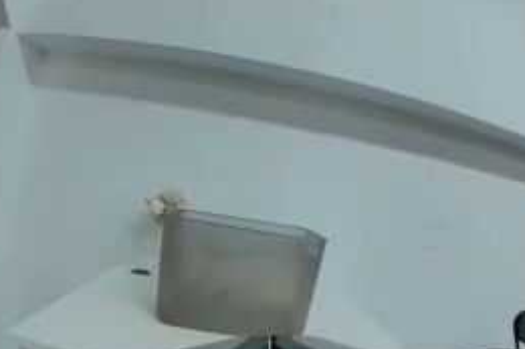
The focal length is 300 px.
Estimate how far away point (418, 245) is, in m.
1.099
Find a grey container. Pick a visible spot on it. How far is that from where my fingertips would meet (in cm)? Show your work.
Where the fingertips would meet: pixel (284, 321), depth ~ 11.0 cm
Grey container: pixel (231, 277), depth ~ 60.7 cm
Ahead = object depth - fingertip depth = 60.7 - 11.0 = 49.7 cm
Right of the fingertips ~ -7.5 cm
Down from the fingertips ~ 14.5 cm
Total distance = sqrt(ahead**2 + right**2 + down**2) = sqrt(49.7**2 + (-7.5)**2 + 14.5**2) = 52.3 cm
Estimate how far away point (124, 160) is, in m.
1.002
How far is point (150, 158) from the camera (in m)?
1.011
